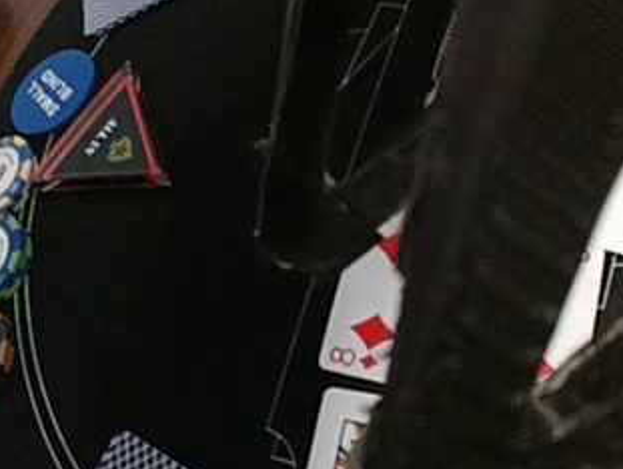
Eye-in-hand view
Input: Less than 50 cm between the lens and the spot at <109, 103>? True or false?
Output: true
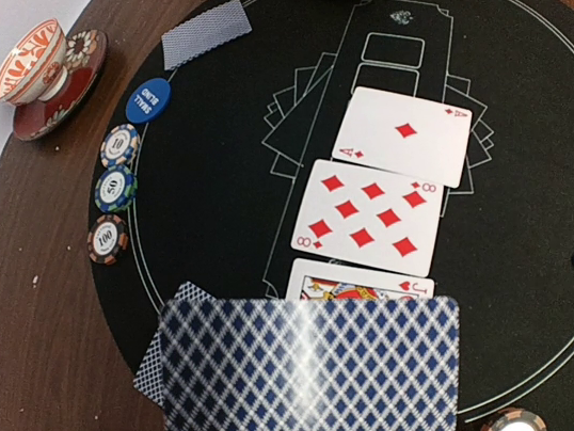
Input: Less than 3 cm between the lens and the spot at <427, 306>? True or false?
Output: false
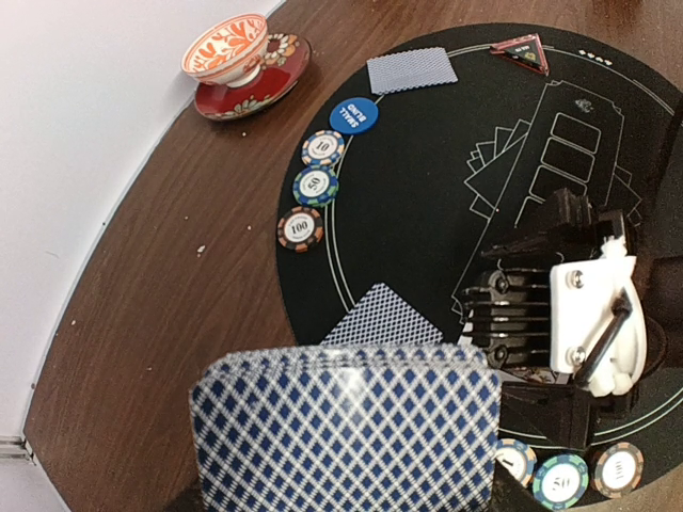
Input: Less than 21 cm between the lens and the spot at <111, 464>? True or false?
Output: false
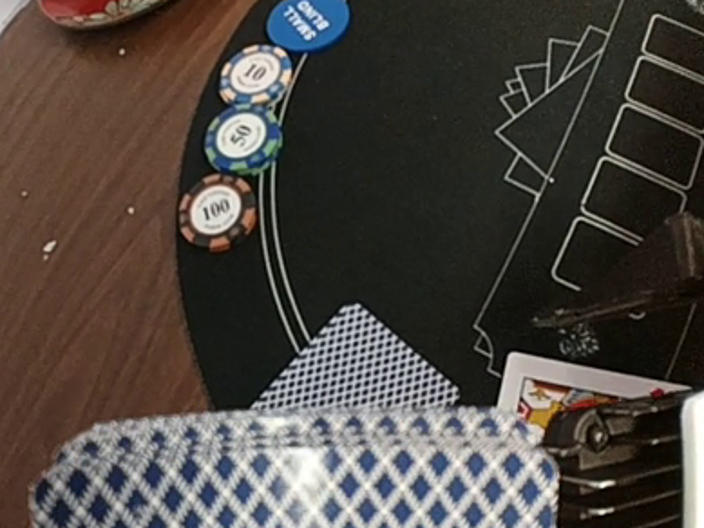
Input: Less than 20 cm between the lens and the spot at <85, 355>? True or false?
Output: false
